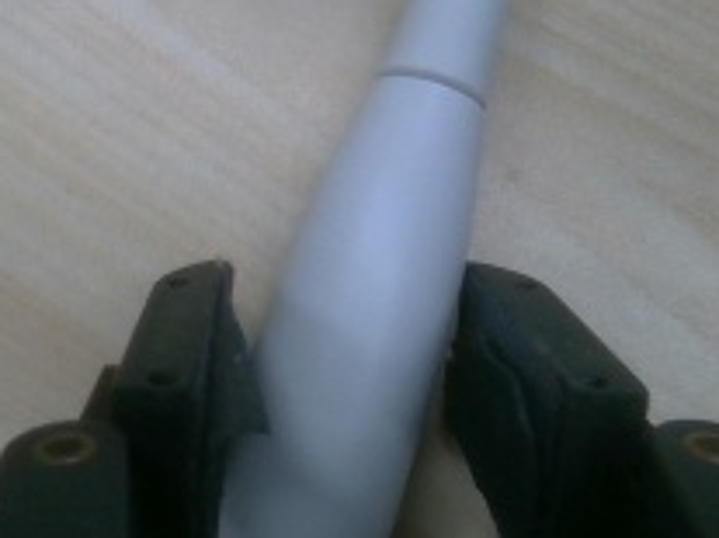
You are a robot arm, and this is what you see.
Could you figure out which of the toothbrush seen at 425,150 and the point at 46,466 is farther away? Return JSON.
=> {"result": "toothbrush seen at 425,150"}
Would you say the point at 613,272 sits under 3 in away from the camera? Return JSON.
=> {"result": false}
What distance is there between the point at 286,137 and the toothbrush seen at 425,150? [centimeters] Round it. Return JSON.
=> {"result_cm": 4}
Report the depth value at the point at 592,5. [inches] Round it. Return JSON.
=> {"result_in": 5}
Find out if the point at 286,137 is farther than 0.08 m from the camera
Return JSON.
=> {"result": true}
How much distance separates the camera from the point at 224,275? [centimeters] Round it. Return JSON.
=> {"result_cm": 9}
